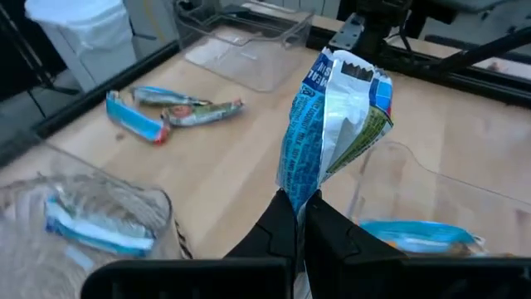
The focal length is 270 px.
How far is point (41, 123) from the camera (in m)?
0.41
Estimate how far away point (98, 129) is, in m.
0.42
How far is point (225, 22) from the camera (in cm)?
66.9
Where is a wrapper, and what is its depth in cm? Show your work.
Pixel: (340, 113)
Opposite edges: (288, 195), (372, 64)
Size in pixels = sqrt((372 - 288)**2 + (195 - 64)**2) = 156 px
Actual size ~ 5.8 cm
Distance from the camera = focal length * actual size / size in pixels = 270 * 5.8 / 156 = 10.0 cm
